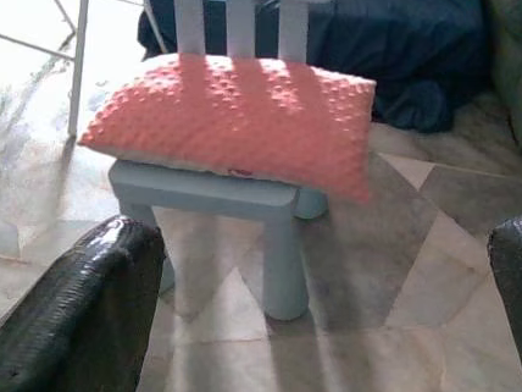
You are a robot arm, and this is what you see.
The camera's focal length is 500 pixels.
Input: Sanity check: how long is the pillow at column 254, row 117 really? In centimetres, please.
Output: 38.1
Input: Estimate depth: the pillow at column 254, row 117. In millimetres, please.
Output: 696
